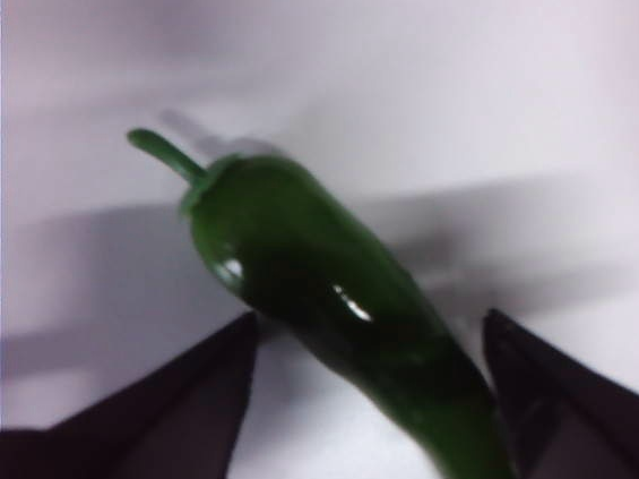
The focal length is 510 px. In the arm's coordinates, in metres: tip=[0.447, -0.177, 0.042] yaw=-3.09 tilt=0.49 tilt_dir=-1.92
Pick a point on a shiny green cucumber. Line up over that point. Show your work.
Shiny green cucumber: pixel (329, 293)
Going straight down, the gripper lands at: (370, 328)
Offset right in the picture ≈ -0.013 m
Offset up in the picture ≈ 0.010 m
Picture right, in the arm's axes = (cos(yaw), sin(yaw)) = (cos(-3.09), sin(-3.09)) = (-0.999, -0.052)
Picture up, in the arm's axes = (-sin(yaw), cos(yaw)) = (0.052, -0.999)
Move = offset right · picture right + offset up · picture up = -0.013 · (-0.999, -0.052) + 0.010 · (0.052, -0.999) = (0.014, -0.009) m
Goal = tip + move = (0.447, -0.177) + (0.014, -0.009) = (0.461, -0.186) m
Length of the move = √(0.014² + (-0.009)²) = 0.017 m
Lined up already (within 0.02 m)? 0.017 < 0.02, so yes
